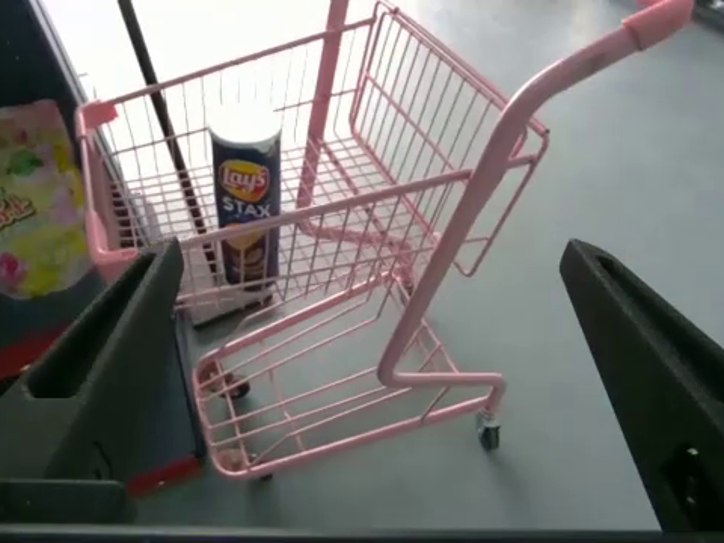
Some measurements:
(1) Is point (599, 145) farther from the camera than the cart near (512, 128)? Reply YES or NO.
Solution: YES
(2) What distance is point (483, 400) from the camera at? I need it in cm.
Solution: 104
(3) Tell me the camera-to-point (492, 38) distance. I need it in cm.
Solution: 247
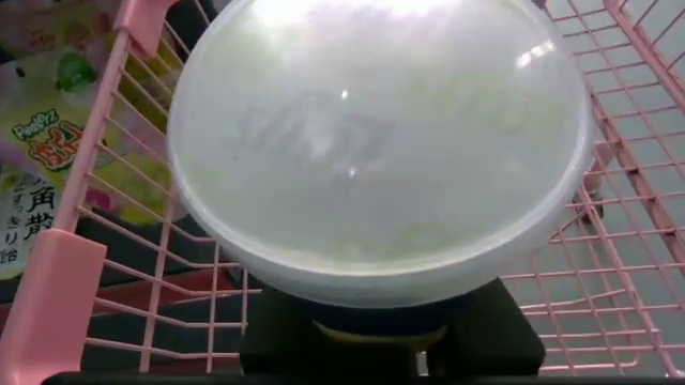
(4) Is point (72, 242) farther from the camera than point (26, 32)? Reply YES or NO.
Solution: NO
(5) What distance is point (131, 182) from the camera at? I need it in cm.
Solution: 35
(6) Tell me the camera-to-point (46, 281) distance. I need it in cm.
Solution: 15
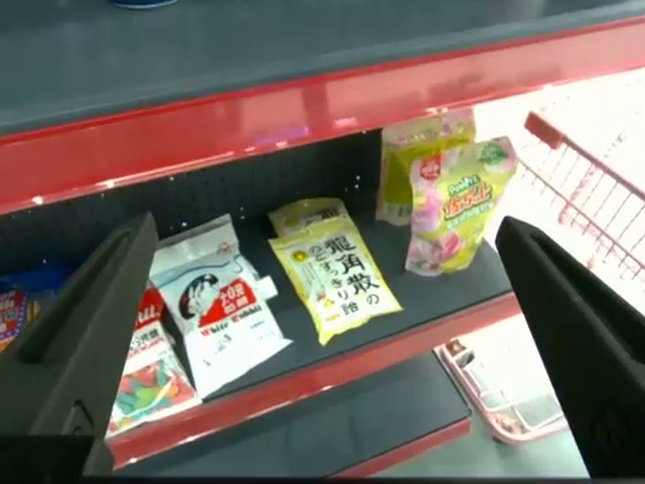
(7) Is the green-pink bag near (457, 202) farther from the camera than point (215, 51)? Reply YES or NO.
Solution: YES
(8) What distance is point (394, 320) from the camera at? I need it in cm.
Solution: 63
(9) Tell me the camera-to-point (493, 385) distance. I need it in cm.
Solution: 101
